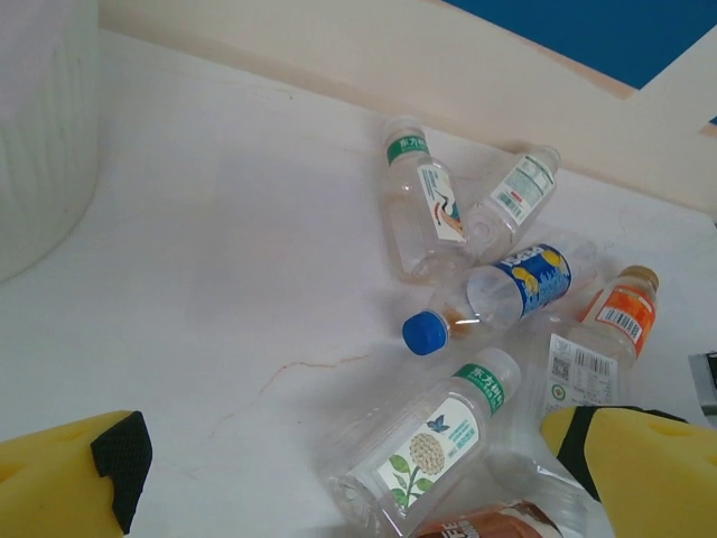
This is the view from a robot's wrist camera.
Tap the green-capped flower-label bottle at column 433, row 443 on its side farthest from the orange-labelled bottle at column 611, row 318. Does it scoot right or left as the camera sees it? Answer: Right.
Suppose I rotate this shot 90° counterclockwise to make it portrait. Will the orange-labelled bottle at column 611, row 318 sit lower or higher in the frame than the green-capped flower-label bottle at column 433, row 443? Answer: Higher.
With a left-right mirroring error, which side of the gripper would the blue-labelled bottle at column 521, row 279 show up on in the camera image, left or right? Answer: Left.
Towing the green-capped flower-label bottle at column 433, row 443 and the orange-labelled bottle at column 611, row 318 away from the lens together, is the green-capped flower-label bottle at column 433, row 443 the trailing one? Answer: Yes.
